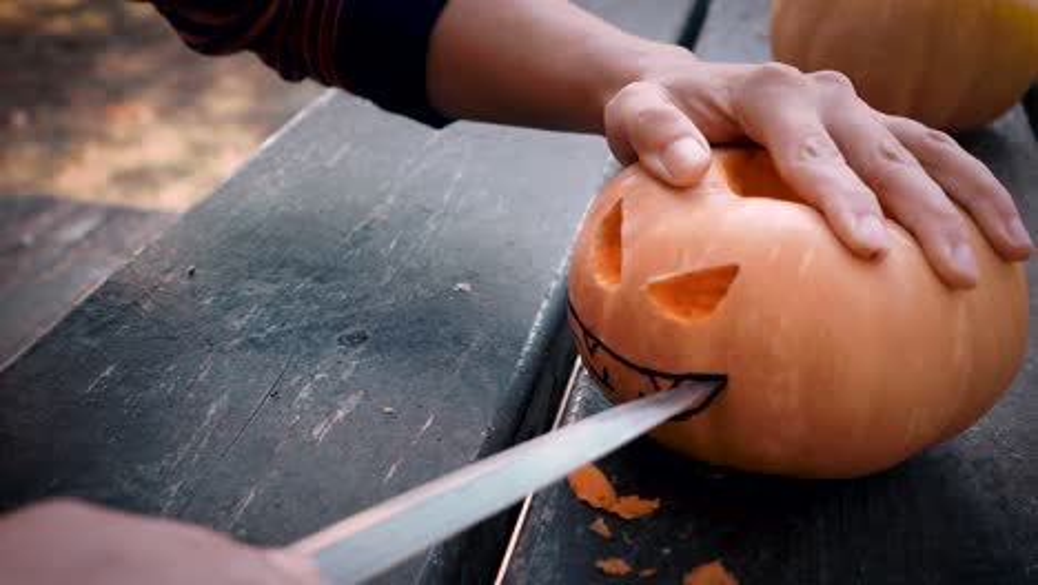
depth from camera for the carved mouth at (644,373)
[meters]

About 0.693 meters from the camera.

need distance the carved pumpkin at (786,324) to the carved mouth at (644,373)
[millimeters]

Around 67 millimeters.

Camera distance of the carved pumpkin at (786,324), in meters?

Looks like 0.663 meters.

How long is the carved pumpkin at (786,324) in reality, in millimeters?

Somewhere around 187 millimeters.

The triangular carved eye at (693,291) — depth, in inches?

Roughly 27.2 inches from the viewpoint.

